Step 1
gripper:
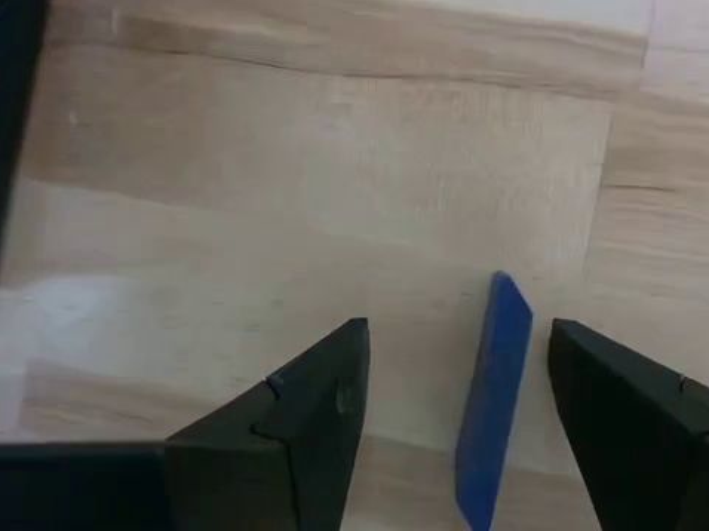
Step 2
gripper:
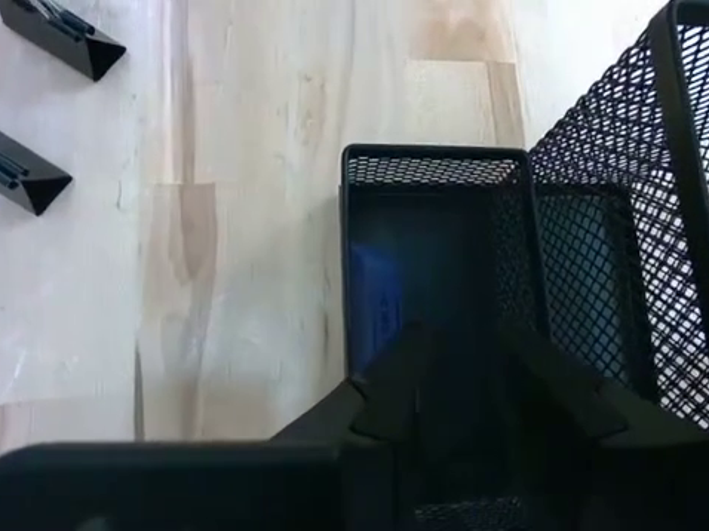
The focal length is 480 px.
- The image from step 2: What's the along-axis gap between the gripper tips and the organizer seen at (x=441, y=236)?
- Looks like 5.7 centimeters.
